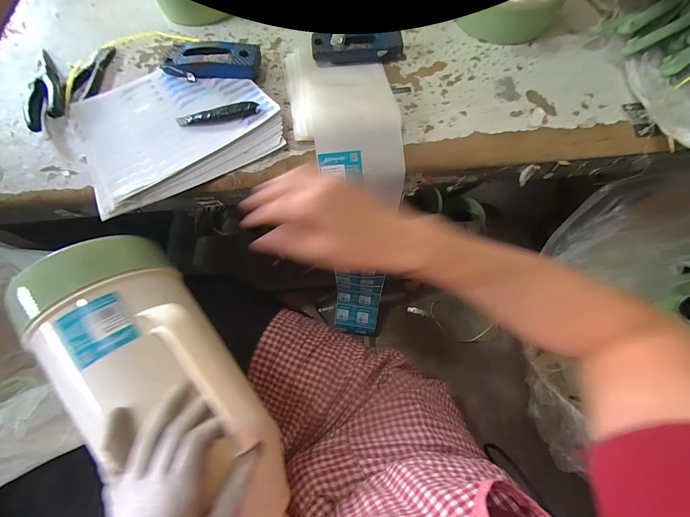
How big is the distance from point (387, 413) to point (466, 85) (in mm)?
474

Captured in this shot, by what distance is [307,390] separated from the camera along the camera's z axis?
412mm

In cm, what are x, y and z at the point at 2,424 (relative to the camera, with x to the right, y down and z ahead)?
(-42.7, 20.8, 36.7)

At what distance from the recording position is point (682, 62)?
0.396m

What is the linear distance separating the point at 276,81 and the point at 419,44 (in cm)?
23.1

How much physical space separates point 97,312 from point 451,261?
335mm

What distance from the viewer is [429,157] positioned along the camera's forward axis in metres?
0.383

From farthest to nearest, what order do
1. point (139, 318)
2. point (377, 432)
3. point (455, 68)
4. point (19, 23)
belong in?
point (19, 23)
point (455, 68)
point (377, 432)
point (139, 318)

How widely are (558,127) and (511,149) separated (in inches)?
2.98

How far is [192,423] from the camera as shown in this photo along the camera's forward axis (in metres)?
0.257

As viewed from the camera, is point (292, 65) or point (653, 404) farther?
point (292, 65)

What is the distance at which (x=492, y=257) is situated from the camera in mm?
253

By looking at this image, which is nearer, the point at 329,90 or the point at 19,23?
the point at 329,90

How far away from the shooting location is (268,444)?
0.294 m

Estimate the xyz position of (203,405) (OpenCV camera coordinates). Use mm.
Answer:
(-130, 134, 269)

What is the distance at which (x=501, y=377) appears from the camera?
79.2 centimetres

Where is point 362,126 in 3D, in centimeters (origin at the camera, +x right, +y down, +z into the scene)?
(2.2, -17.1, 37.8)

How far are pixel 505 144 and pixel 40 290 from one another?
569 millimetres

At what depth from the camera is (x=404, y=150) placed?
1.254 ft

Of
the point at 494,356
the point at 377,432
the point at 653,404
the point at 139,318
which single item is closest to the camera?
the point at 653,404

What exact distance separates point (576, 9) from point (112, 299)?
773 mm

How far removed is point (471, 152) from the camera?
38.7 cm
